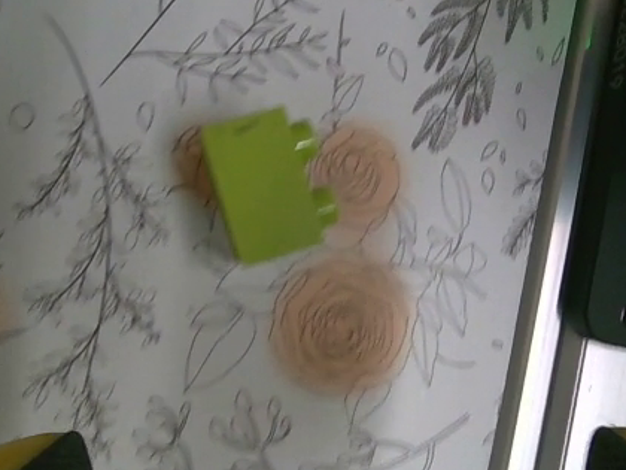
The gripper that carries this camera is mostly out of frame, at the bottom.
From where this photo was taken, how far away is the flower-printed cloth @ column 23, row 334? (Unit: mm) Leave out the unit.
146
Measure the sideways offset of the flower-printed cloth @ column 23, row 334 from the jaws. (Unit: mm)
79 left
